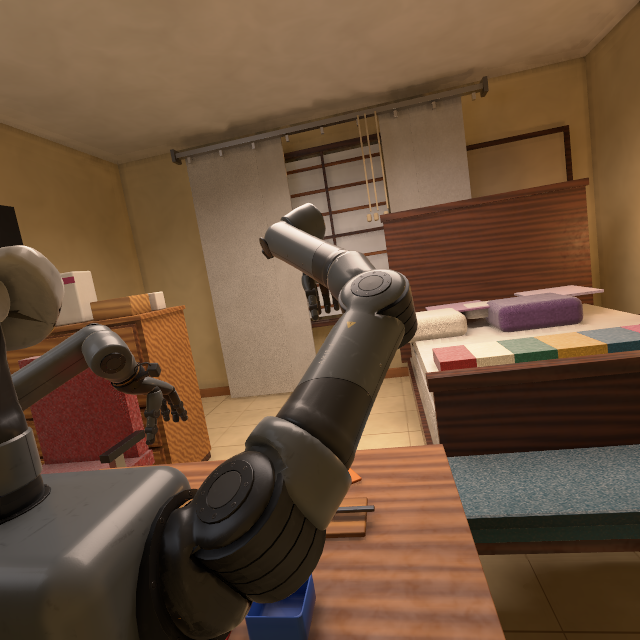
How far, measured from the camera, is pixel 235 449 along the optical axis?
3.231 metres

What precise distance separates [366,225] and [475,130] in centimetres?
147.0

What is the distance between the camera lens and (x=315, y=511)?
12.90 inches

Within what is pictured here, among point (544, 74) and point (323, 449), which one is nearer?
point (323, 449)

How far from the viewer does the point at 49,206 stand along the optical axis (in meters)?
3.669

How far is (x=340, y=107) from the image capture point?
4.100 metres

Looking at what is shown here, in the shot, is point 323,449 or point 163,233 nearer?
point 323,449

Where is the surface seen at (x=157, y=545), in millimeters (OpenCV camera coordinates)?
(-129, 179, 308)

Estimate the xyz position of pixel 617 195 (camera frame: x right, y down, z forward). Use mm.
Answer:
(2755, -1153, 3596)

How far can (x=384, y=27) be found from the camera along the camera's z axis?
2.813 meters

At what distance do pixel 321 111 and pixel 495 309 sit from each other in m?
2.798

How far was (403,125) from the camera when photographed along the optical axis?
12.747 ft

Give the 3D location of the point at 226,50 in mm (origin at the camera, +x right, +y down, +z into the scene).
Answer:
(-671, -1933, 2786)

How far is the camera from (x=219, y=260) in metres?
4.402

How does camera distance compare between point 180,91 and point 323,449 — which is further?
point 180,91

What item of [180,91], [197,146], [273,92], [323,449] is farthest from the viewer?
[197,146]

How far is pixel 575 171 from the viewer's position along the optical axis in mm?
3970

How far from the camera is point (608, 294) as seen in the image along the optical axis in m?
3.963

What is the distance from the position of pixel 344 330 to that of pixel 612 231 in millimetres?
4413

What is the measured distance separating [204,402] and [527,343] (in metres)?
3.733

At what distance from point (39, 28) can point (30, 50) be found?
25.5 cm

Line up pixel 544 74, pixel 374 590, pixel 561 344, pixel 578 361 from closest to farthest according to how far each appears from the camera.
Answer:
pixel 374 590, pixel 578 361, pixel 561 344, pixel 544 74

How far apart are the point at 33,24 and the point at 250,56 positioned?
1341 mm
